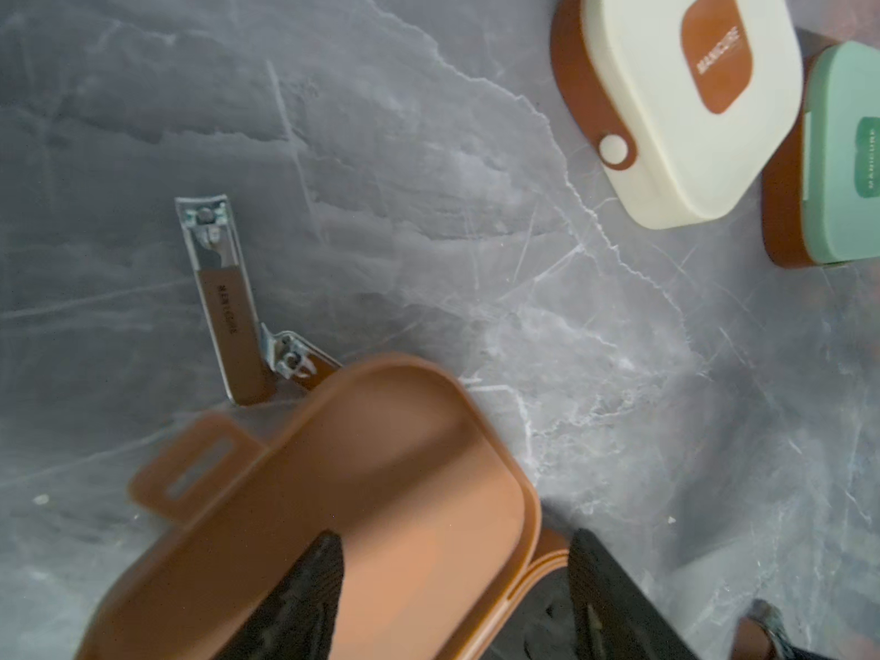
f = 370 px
Query: Shift the hand to face the lid at (861, 94): how much over and up or down?
Result: 21.6 cm to the right and 10.7 cm up in the end effector's frame.
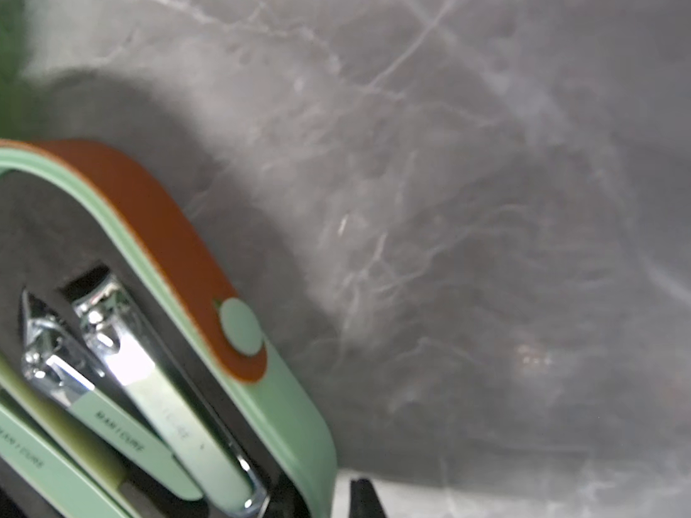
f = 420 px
Query: Shift the hand to face the smallest clipper at (114, 329): how much over and up or down?
Result: 3.8 cm to the left and 3.9 cm up in the end effector's frame.
